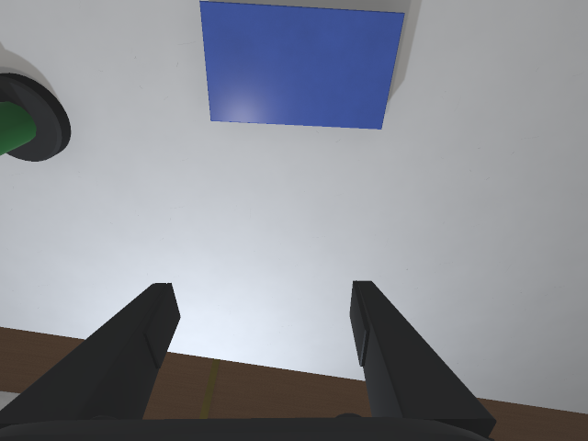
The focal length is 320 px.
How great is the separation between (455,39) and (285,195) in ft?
0.788

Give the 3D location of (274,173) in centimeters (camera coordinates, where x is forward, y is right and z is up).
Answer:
(38.5, -2.4, 5.7)

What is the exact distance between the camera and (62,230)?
0.432 metres

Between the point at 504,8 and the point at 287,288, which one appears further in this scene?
the point at 287,288

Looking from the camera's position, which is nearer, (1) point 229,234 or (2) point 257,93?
(2) point 257,93

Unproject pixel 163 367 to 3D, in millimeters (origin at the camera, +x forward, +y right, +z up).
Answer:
(1972, -807, -910)

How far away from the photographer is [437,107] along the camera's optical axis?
0.343 m

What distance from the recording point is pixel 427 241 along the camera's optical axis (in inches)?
17.36

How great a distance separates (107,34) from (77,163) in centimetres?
15.4

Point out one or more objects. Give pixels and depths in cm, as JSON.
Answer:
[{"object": "box", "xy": [299, 63], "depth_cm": 29.0}]

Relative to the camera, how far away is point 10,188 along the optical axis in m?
0.398

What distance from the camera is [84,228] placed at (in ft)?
1.412

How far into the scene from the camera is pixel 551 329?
1.779 ft

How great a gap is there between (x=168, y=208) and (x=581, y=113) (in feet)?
1.611

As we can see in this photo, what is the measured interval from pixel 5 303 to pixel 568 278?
879 millimetres

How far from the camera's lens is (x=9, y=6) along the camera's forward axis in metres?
0.295

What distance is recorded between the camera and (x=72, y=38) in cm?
30.8

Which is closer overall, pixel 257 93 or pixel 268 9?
pixel 268 9
